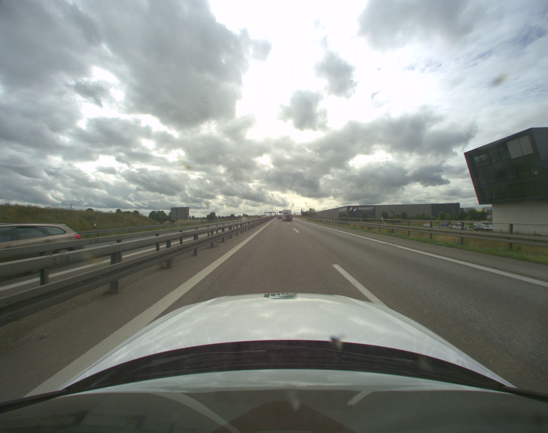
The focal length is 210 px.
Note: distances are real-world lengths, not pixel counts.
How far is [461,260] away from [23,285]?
11983 millimetres

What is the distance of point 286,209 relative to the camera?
51.9 metres

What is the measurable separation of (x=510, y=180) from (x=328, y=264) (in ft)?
248

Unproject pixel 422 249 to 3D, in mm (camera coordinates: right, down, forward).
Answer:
(6168, 1437, 8712)

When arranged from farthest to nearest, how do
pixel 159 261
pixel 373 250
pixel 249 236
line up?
pixel 249 236 → pixel 373 250 → pixel 159 261

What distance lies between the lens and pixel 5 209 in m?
24.2

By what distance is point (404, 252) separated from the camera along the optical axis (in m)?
8.00

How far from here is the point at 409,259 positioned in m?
6.78

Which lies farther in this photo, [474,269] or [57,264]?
[474,269]

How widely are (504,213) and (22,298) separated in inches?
3451

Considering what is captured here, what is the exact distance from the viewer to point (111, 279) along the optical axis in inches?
145

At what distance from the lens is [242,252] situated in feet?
28.5

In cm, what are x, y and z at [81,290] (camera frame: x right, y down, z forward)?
(-299, 114, 313)

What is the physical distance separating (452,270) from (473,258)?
2378mm

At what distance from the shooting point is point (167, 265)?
20.0 feet

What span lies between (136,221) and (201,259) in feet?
156

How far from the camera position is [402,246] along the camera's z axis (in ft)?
31.6

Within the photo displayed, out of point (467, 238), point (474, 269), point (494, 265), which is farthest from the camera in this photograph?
point (467, 238)

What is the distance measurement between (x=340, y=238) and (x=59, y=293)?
12379mm

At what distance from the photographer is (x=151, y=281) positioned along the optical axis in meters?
5.00

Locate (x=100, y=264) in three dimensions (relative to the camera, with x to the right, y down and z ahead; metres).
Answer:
(-5.94, 1.64, 6.89)

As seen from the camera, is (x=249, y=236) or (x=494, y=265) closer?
(x=494, y=265)

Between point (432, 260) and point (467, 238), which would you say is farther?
point (467, 238)
